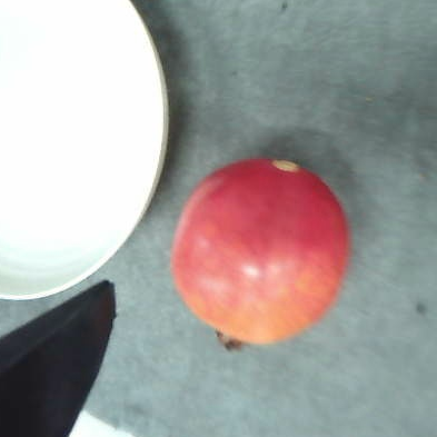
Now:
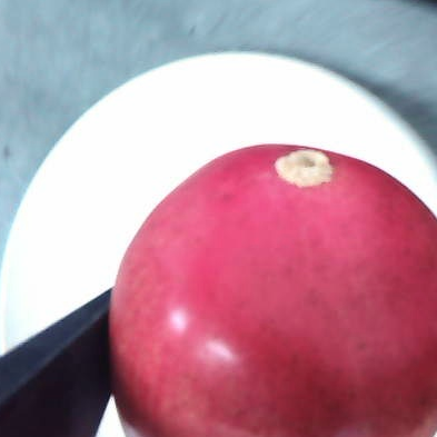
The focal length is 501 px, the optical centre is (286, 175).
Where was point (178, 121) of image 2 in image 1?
out of view
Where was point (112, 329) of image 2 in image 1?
on the gripper
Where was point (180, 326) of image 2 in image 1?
moved
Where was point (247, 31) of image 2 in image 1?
out of view
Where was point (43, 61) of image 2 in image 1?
out of view
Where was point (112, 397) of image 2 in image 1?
on the gripper
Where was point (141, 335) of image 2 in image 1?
moved
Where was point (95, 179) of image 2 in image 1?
out of view
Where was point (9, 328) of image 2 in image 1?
out of view
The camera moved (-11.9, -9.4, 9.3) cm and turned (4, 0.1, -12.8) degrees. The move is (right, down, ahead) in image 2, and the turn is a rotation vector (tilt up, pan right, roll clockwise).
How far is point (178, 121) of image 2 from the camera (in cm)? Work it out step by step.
Match in image 1: out of view, so can't triangulate
Depth ≈ 22.8 cm
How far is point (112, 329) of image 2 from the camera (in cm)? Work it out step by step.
Match in image 1: it moves with the camera, so can't triangulate
Depth ≈ 9.0 cm
